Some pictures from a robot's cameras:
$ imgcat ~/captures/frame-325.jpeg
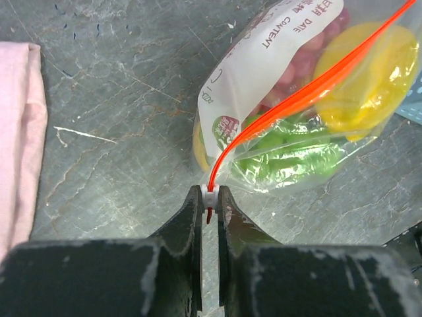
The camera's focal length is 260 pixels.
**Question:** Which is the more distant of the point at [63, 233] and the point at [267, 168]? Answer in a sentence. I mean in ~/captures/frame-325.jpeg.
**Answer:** The point at [63, 233] is further away.

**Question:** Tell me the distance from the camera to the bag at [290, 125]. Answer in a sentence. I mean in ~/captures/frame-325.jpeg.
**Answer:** The depth is 0.173 metres.

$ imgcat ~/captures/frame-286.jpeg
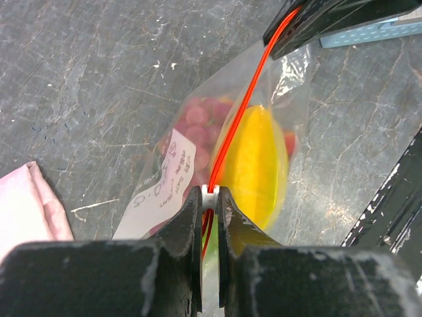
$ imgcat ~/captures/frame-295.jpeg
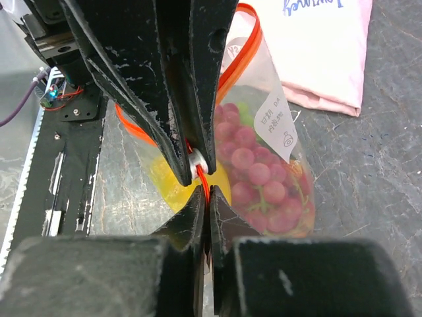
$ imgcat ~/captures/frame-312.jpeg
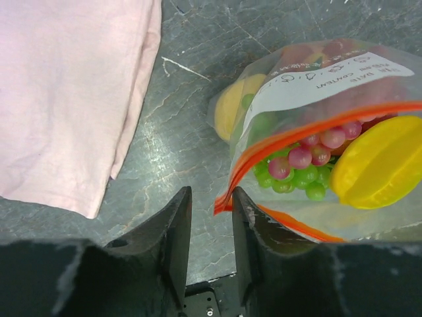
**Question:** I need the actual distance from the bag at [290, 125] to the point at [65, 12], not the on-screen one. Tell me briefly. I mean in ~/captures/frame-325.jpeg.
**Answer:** 0.279 metres or so.

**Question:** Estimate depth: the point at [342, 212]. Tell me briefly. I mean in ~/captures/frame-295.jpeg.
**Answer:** Around 0.347 metres.

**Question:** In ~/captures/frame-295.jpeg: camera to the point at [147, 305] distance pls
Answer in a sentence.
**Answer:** The camera is 0.029 metres from the point at [147, 305].

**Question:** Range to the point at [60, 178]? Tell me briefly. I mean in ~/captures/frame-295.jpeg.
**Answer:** 0.403 metres, roughly.

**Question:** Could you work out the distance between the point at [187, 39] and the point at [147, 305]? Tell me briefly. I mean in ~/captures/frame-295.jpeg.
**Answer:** Best guess: 0.081 metres.

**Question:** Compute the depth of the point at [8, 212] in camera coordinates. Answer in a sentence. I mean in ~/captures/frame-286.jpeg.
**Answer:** It's about 0.328 metres away.

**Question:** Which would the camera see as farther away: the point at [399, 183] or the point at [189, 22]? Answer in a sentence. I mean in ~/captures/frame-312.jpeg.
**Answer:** My answer is the point at [189, 22].

